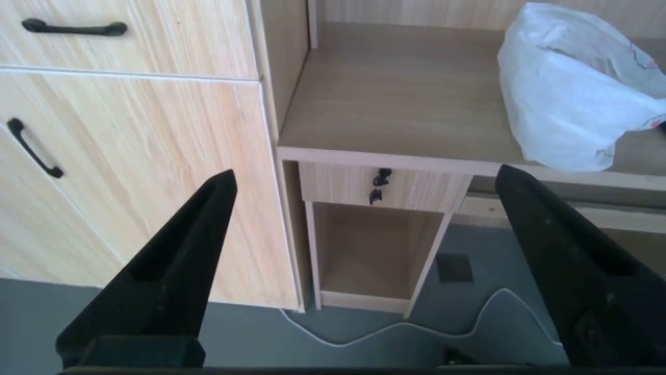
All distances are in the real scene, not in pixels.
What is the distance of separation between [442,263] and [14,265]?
3.799ft

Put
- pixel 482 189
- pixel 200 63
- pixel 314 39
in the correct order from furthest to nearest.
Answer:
1. pixel 314 39
2. pixel 482 189
3. pixel 200 63

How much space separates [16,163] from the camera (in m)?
0.549

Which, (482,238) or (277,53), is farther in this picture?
(482,238)

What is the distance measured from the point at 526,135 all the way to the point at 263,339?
79.9 cm

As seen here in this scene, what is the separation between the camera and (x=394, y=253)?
0.970 meters

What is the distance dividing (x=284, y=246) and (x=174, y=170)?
256mm

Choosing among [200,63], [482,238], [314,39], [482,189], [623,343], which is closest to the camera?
[623,343]

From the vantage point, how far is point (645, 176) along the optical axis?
48.1cm

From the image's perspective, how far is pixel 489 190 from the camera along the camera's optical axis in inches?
22.46

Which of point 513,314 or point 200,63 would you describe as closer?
point 200,63

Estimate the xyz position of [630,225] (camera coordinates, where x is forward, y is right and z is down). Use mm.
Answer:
(585, 518, 54)

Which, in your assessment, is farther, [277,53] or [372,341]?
[372,341]

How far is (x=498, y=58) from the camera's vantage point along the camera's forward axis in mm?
498

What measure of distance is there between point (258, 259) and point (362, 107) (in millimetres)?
390

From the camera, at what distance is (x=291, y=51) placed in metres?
0.527

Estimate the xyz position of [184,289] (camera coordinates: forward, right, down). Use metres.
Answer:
(0.088, -0.039, 0.025)

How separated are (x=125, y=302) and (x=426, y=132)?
0.498m

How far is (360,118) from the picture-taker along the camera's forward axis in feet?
1.763

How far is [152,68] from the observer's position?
16.17 inches

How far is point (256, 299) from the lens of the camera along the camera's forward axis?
0.870 meters

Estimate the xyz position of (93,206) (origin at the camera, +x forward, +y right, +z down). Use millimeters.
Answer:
(623, -445, 23)

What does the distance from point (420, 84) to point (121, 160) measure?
51.3cm
